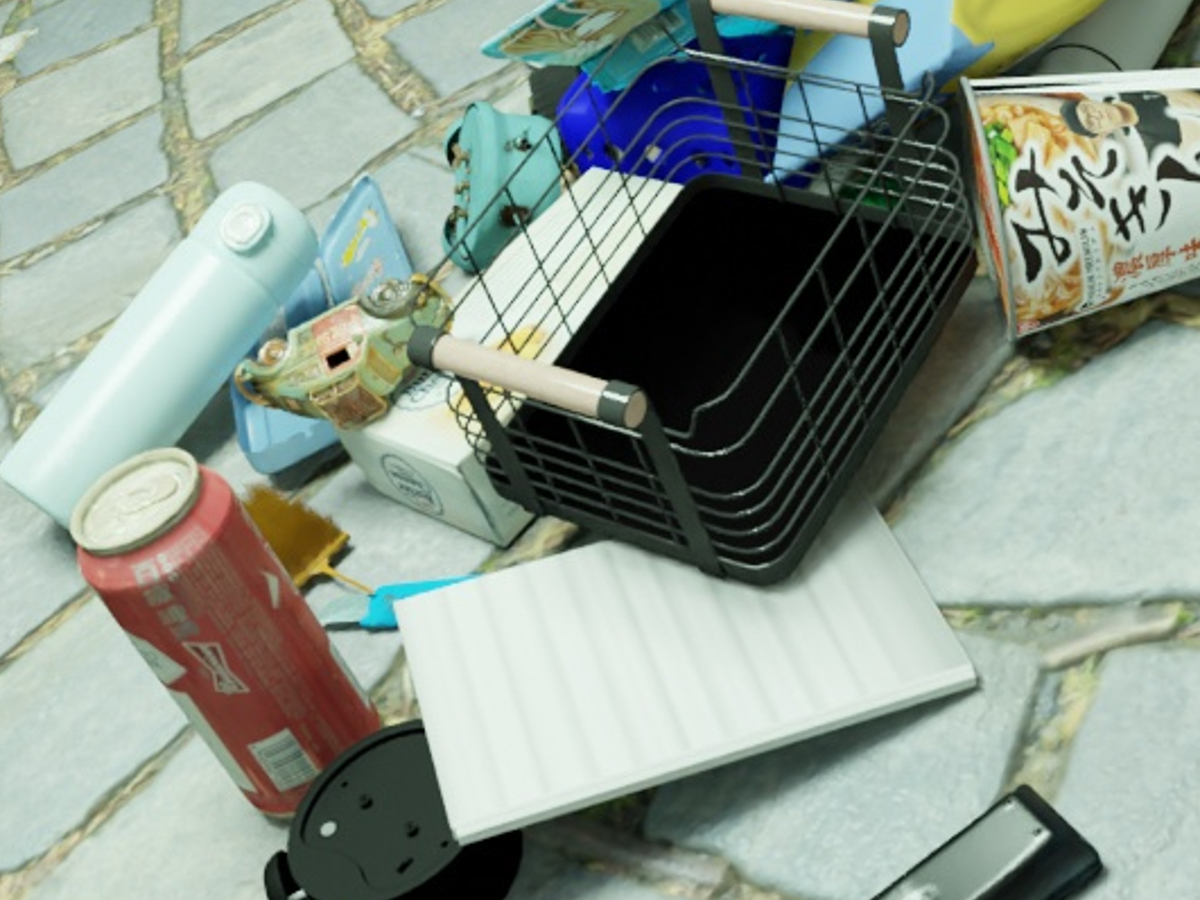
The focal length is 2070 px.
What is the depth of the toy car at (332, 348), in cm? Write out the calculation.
Edge pixels: (247, 398), (446, 294)
Actual size ≈ 10.8 cm
Size in pixels = √((446 − 247)² + (398 − 294)²) = 225 px
Distance = focal length × actual size / size in pixels = 2070 × 10.8 / 225 = 99.4 cm
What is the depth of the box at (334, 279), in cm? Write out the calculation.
Edge pixels: (394, 220), (254, 468)
Actual size ≈ 15.7 cm
Size in pixels = √((394 − 254)² + (468 − 220)²) = 285 px
Distance = focal length × actual size / size in pixels = 2070 × 15.7 / 285 = 114.0 cm
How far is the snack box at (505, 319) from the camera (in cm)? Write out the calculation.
Edge pixels: (595, 169), (438, 520)
Actual size ≈ 19.4 cm
Size in pixels = √((595 − 438)² + (520 − 169)²) = 385 px
Distance = focal length × actual size / size in pixels = 2070 × 19.4 / 385 = 104.3 cm
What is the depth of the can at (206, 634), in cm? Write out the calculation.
Edge pixels: (113, 468), (327, 767)
Actual size ≈ 15.2 cm
Size in pixels = √((327 − 113)² + (767 − 468)²) = 368 px
Distance = focal length × actual size / size in pixels = 2070 × 15.2 / 368 = 85.5 cm
